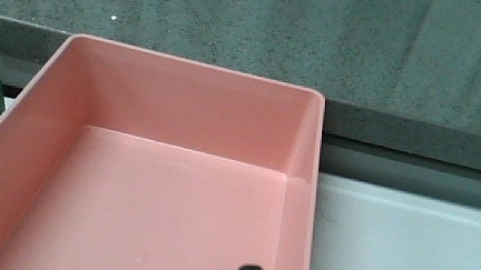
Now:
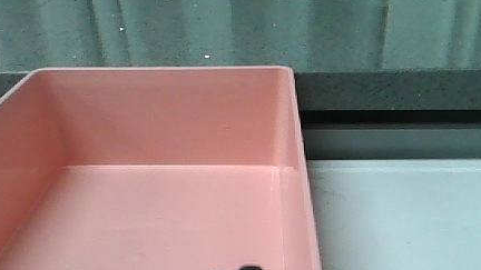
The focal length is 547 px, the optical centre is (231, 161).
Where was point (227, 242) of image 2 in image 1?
[224, 260]
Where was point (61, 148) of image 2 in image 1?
[86, 110]
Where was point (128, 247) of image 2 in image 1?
[134, 244]
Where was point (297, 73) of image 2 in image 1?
[328, 100]
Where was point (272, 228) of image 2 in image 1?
[267, 251]
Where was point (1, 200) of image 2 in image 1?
[24, 176]
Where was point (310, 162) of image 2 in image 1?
[318, 174]
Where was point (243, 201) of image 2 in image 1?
[246, 212]
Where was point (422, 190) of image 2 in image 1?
[413, 234]
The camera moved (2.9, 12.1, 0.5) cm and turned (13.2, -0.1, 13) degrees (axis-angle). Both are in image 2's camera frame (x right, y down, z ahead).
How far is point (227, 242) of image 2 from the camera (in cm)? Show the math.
In image 1: (224, 260)
Lens distortion: small
With the camera's turn undone = (224, 260) rotated by (-13.2, 0.1, -13) degrees = (264, 396)
Shift in y = 396 - 242 = 154 px
Pixels from centre = 396 - 161 = 235 px
Depth = (focal length · move down - pixels from centre · move ahead) / shift = (547 · 12.1 - 235 · 0.5) / 154 = (6618.7 - 117.5) / 154 = 6501.2 / 154 = 42.2 cm
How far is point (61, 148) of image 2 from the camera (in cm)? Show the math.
In image 1: (86, 110)
Lens distortion: small
With the camera's turn undone = (86, 110) rotated by (-13.2, 0.1, -13) degrees = (92, 270)
Shift in y = 270 - 148 = 122 px
Pixels from centre = 270 - 161 = 109 px
Depth = (focal length · move down - pixels from centre · move ahead) / shift = (547 · 12.1 - 109 · 0.5) / 122 = (6618.7 - 54.5) / 122 = 6564.2 / 122 = 53.8 cm
